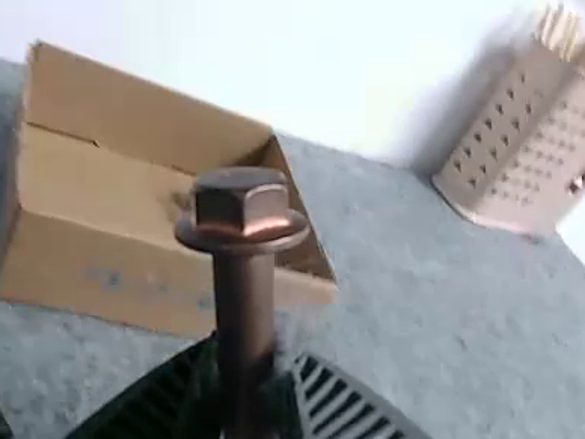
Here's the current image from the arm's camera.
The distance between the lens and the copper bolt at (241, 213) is 10.0 cm.
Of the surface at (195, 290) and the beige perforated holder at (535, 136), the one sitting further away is the beige perforated holder at (535, 136).
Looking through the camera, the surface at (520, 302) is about 55.2 cm away.
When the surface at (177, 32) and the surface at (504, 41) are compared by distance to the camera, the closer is the surface at (177, 32).
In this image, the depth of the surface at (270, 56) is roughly 50.2 cm.
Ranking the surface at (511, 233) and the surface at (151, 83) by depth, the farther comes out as the surface at (511, 233).
